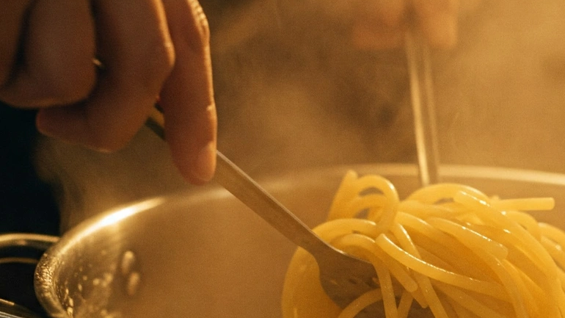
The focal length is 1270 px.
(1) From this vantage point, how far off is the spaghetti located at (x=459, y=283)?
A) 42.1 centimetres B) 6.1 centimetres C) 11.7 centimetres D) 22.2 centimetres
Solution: A)
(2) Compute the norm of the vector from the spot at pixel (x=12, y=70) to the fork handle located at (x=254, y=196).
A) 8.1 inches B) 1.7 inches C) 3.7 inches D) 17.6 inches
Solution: C)
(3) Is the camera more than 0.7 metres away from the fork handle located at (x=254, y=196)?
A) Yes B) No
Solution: B)
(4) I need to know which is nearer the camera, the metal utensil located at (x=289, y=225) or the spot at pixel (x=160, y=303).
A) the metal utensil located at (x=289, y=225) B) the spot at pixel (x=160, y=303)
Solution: A)
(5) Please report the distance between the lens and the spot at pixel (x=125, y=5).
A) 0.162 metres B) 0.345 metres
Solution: B)
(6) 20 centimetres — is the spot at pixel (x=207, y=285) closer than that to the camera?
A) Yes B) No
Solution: B)
